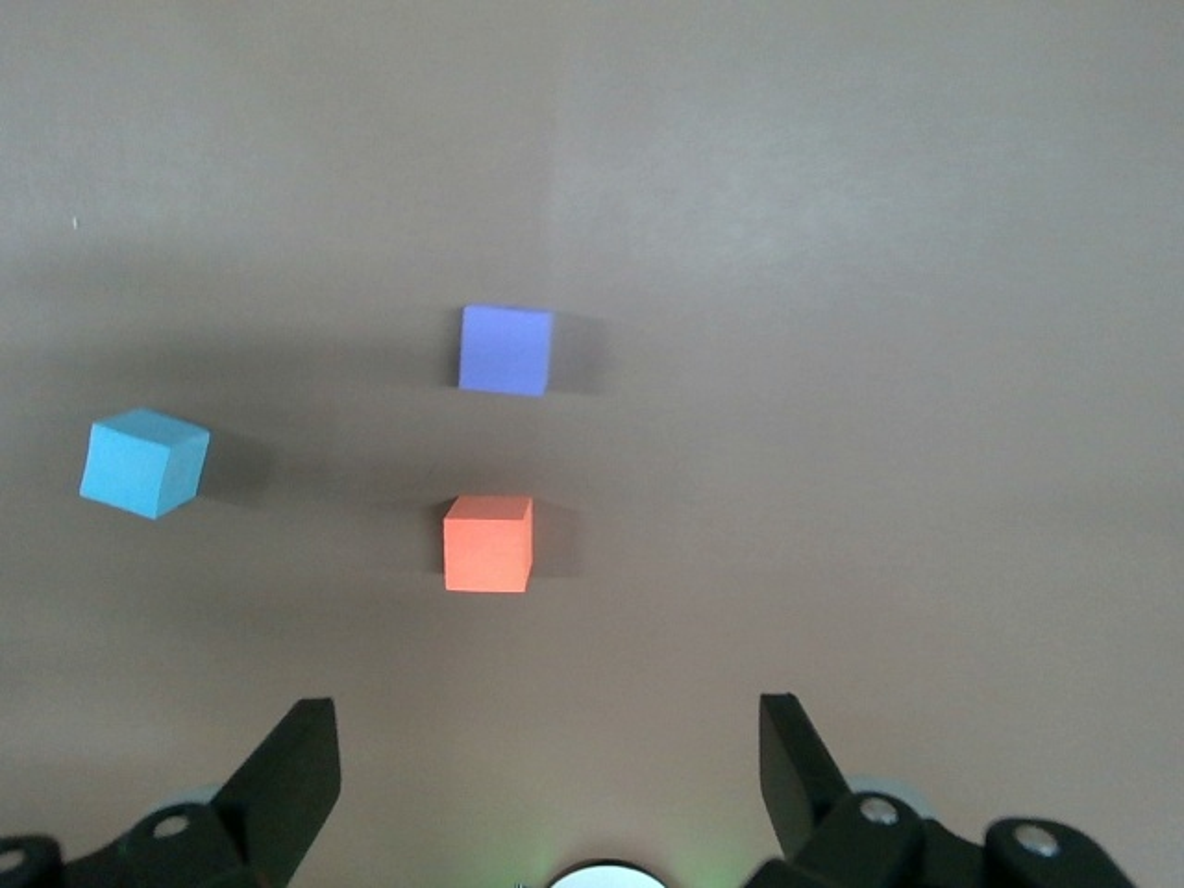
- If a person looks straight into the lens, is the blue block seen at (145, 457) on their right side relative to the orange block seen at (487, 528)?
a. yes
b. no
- a.
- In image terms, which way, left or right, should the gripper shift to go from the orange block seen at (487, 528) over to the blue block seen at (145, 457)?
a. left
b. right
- a.
